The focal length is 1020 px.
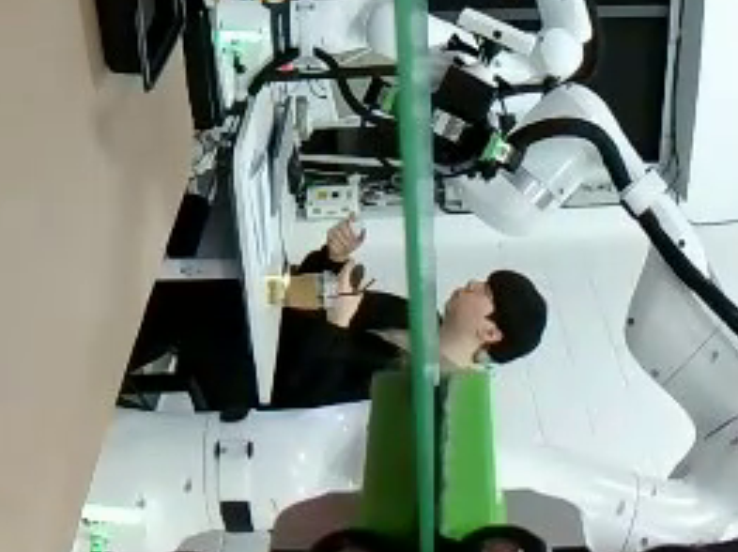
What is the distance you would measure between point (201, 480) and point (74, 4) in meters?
0.464

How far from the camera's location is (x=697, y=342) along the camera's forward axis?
0.990 meters

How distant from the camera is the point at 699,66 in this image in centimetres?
471.9

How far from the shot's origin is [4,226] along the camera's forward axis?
0.463 meters

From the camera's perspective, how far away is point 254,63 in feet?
6.340

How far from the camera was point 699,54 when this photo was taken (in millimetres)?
4698

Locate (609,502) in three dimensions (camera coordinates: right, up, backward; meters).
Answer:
(0.213, -0.207, -0.885)

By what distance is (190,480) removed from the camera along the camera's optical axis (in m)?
0.888

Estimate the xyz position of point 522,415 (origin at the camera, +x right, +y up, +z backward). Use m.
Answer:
(0.620, -0.577, -4.122)

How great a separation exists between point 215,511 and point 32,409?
42.2 cm

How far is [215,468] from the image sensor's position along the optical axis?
0.889 meters

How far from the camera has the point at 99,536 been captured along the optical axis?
2.870 feet

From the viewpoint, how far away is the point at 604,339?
4.433 m

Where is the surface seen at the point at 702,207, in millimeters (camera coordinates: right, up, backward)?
(1741, 340, -5126)
